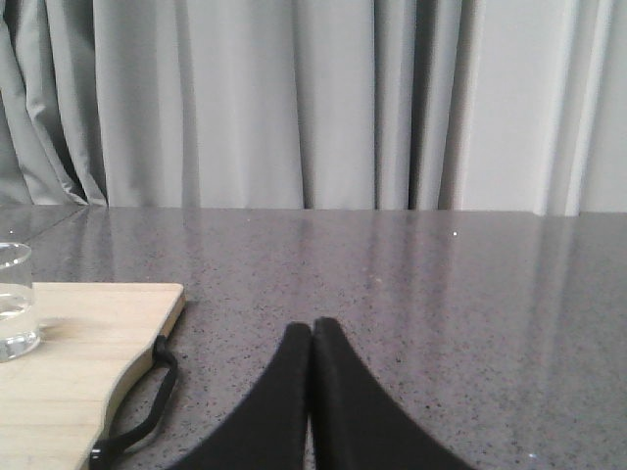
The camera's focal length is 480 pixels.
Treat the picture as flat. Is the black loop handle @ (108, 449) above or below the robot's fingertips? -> below
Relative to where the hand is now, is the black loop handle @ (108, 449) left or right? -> left
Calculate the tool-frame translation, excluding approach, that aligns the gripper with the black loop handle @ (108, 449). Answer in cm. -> left 9.9 centimeters, down 11.0 centimeters
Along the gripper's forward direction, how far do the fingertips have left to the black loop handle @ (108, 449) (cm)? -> approximately 8.0 centimeters
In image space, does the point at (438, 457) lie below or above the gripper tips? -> below
